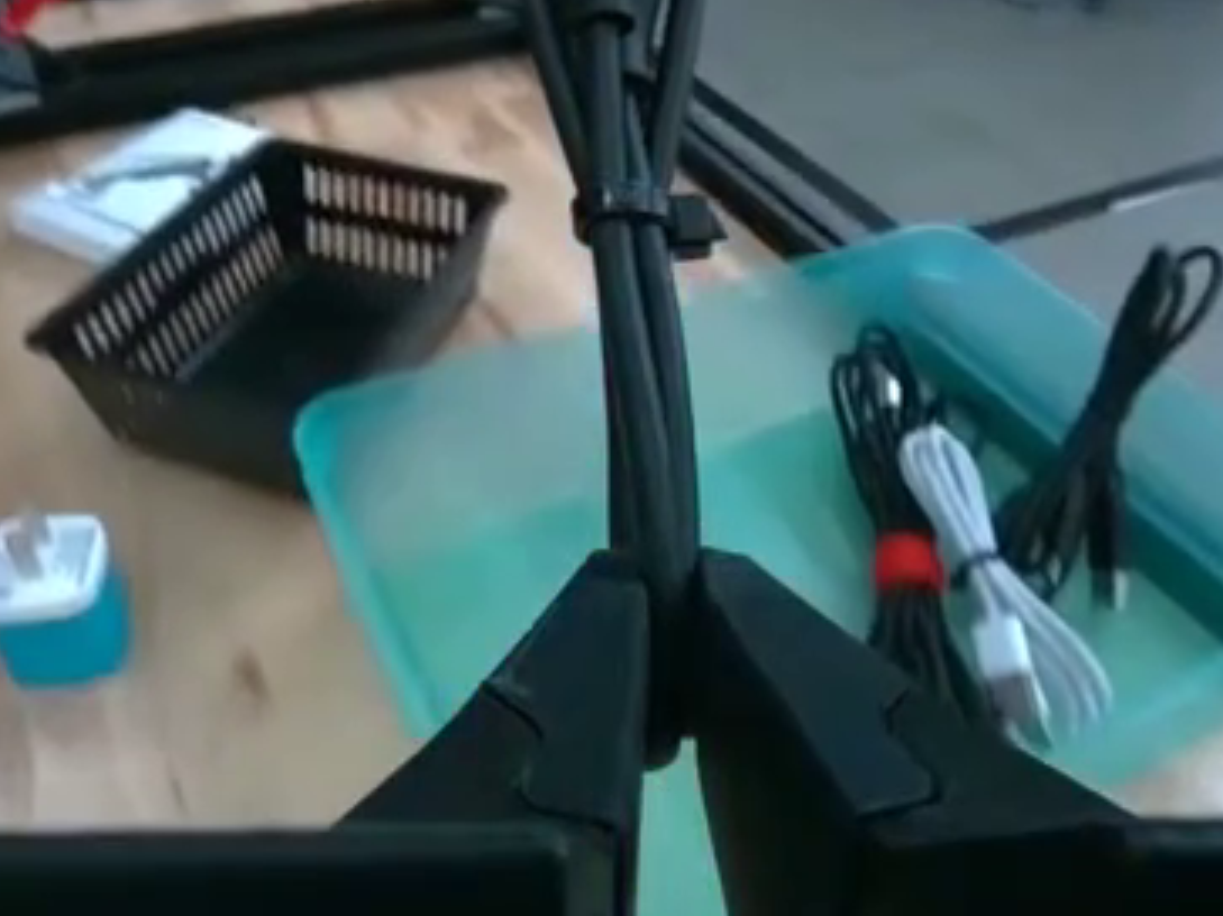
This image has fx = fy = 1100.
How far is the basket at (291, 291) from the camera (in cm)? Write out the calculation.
Actual span ~ 15.6 cm
Opposite edges: (132, 443), (409, 166)
Apparent span = sqrt((409 - 132)**2 + (443 - 166)**2) = 392 px
Depth = focal length * actual span / apparent span = 1100 * 15.6 / 392 = 43.8 cm
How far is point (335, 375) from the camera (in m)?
0.425
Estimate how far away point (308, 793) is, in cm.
29.6
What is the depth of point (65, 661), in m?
0.313
